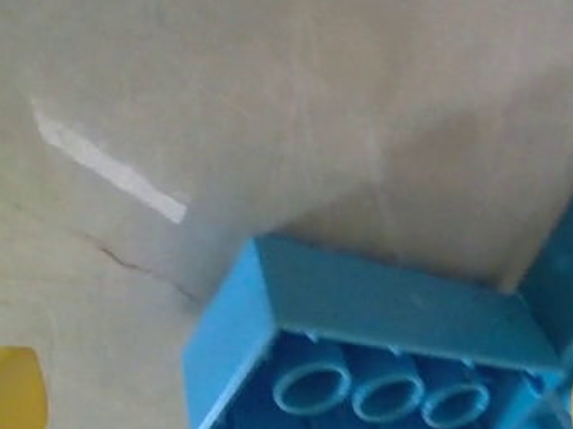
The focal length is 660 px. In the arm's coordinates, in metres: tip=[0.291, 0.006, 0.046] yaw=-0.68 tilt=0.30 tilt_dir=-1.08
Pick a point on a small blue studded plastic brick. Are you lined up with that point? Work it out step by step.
Small blue studded plastic brick: pixel (322, 352)
Spot straight below the gripper: (289, 325)
Offset right in the image ~ 0.006 m
Offset up in the image ~ -0.007 m
Image right, in the arm's axes = (cos(yaw), sin(yaw)) = (cos(-0.68), sin(-0.68)) = (0.778, -0.629)
Image up, in the arm's axes = (-sin(yaw), cos(yaw)) = (0.629, 0.778)
Move = offset right * image right + offset up * image up = 0.006 * (0.778, -0.629) + (-0.007) * (0.629, 0.778) = (0.000, -0.009) m
New position = tip + move = (0.291, 0.006) + (0.000, -0.009) = (0.291, -0.003) m
Length of the move = sqrt(0.000**2 + (-0.009)**2) = 0.009 m
Lined up (within 0.02 m)? 0.009 < 0.02, so yes
